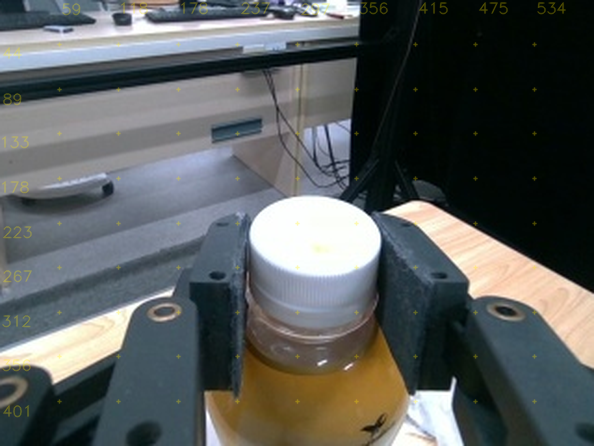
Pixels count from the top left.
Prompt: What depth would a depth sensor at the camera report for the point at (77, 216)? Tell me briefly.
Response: The depth is 165 centimetres.

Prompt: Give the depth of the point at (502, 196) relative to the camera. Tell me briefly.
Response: The depth is 146 centimetres.

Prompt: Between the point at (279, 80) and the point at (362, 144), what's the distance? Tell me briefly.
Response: 40 centimetres or so.

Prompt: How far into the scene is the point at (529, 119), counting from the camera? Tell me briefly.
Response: That's 131 centimetres.

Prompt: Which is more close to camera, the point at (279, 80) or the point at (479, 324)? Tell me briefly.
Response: It looks like the point at (479, 324) is nearer.

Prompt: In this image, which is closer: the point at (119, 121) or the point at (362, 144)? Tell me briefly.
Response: The point at (119, 121), it seems.

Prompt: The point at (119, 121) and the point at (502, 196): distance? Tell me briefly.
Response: About 133 centimetres apart.

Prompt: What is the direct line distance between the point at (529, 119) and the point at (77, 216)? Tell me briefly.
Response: 172 centimetres or so.

